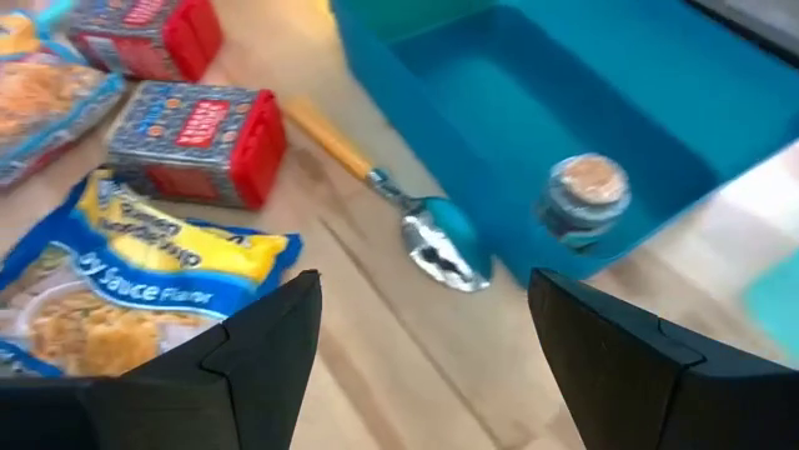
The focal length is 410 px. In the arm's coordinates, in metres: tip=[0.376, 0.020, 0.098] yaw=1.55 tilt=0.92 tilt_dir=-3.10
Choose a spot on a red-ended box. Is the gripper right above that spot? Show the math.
Red-ended box: at (200, 139)
Spot straight below the gripper: (436, 377)
Offset right in the picture ~ -0.125 m
Offset up in the picture ~ 0.117 m
Picture right, in the arm's axes = (cos(yaw), sin(yaw)) = (cos(1.55), sin(1.55)) = (0.021, 1.000)
Picture up, in the arm's axes = (-sin(yaw), cos(yaw)) = (-1.000, 0.021)
Move = offset right * picture right + offset up * picture up = -0.125 * (0.021, 1.000) + 0.117 * (-1.000, 0.021) = (-0.120, -0.123) m
Goal = tip + move = (0.376, 0.020) + (-0.120, -0.123) = (0.256, -0.103) m
Distance to move = sqrt((-0.120)**2 + (-0.123)**2) = 0.172 m
Lined up (within 0.02 m)? 0.172 >= 0.02, so no
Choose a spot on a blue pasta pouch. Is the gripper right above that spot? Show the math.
Blue pasta pouch: at (150, 281)
Spot straight below the gripper: (436, 377)
Offset right in the picture ~ -0.134 m
Offset up in the picture ~ 0.036 m
Picture right, in the arm's axes = (cos(yaw), sin(yaw)) = (cos(1.55), sin(1.55)) = (0.021, 1.000)
Picture up, in the arm's axes = (-sin(yaw), cos(yaw)) = (-1.000, 0.021)
Move = offset right * picture right + offset up * picture up = -0.134 * (0.021, 1.000) + 0.036 * (-1.000, 0.021) = (-0.039, -0.133) m
Goal = tip + move = (0.376, 0.020) + (-0.039, -0.133) = (0.337, -0.113) m
Distance to move = sqrt((-0.039)**2 + (-0.133)**2) = 0.139 m
Lined up (within 0.02 m)? 0.139 >= 0.02, so no
